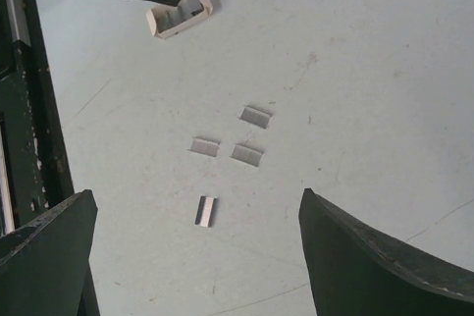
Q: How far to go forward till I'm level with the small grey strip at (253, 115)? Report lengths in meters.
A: 0.186 m.
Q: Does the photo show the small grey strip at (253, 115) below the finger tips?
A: No.
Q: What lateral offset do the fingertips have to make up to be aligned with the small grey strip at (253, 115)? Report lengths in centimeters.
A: 4.9 cm to the right.
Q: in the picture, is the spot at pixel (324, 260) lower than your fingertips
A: Yes.
